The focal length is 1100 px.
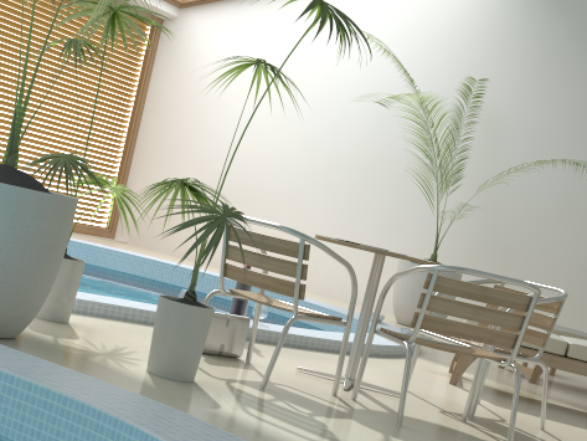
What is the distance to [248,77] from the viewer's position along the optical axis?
13984 mm

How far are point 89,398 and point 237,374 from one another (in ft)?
6.11

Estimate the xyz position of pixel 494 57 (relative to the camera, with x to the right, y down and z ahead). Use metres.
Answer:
(2.18, -1.76, 12.48)

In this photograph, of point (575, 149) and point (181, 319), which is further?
point (575, 149)

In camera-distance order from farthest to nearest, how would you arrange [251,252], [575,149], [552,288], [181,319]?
[575,149]
[552,288]
[251,252]
[181,319]

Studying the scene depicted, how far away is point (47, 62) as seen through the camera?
13390 millimetres

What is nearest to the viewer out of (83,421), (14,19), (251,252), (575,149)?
(83,421)

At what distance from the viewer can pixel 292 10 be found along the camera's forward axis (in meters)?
13.8

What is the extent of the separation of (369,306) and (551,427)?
1.22 m

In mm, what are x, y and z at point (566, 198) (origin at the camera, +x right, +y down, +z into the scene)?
(2832, -220, 11908)

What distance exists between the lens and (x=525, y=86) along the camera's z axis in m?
12.3

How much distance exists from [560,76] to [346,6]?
2749mm

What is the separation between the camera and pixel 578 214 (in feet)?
38.8

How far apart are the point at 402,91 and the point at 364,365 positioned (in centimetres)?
806

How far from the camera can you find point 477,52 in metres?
12.6

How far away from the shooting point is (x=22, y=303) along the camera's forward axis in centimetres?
445

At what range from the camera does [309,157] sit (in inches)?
529

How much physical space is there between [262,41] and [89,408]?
11.1 meters

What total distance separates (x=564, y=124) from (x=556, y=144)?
0.22 metres

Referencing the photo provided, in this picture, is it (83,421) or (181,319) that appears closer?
(83,421)

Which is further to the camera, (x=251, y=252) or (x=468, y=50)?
(x=468, y=50)

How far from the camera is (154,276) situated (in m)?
11.2

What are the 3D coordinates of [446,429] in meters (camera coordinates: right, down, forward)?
(0.69, 0.95, 5.05)
